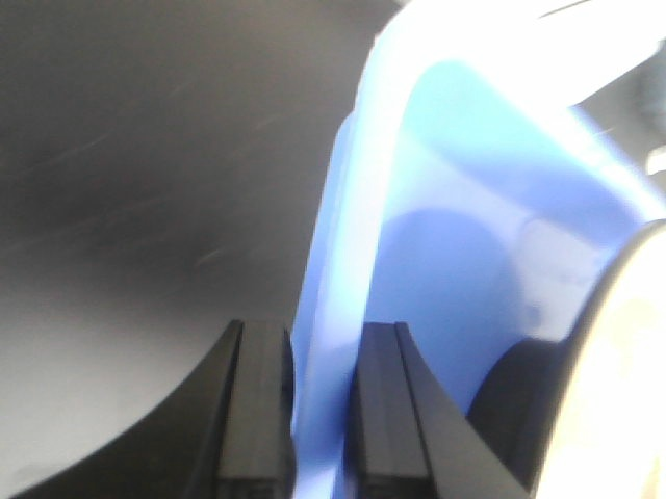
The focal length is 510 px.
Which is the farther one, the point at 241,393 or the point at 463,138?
the point at 463,138

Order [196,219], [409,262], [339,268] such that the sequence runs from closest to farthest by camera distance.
[339,268] → [409,262] → [196,219]

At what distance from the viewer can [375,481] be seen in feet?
0.225

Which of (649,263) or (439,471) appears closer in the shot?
(439,471)

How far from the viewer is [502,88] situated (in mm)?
140

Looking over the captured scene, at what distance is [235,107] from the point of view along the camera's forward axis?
14.88 inches

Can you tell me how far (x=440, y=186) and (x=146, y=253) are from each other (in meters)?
0.214

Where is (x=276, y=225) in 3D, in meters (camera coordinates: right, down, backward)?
(-0.033, -0.002, -0.384)

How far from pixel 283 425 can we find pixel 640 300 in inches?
5.90

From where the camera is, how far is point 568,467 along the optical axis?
0.180 m

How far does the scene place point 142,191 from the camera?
326mm

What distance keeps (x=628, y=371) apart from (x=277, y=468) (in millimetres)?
173

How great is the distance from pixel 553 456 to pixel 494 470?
0.273 feet

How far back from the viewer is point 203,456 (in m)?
0.065

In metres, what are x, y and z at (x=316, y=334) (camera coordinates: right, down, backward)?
(-0.001, 0.021, -0.103)

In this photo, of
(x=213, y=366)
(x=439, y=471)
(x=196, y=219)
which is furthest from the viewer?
(x=196, y=219)

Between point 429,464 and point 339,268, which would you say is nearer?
point 429,464

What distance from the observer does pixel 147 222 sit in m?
0.326

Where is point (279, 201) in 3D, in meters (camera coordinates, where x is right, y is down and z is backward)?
(-0.031, -0.020, -0.388)

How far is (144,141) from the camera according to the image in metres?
0.332

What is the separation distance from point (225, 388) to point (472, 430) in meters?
0.039

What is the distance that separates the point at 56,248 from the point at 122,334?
2.50 inches

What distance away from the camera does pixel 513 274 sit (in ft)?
0.653
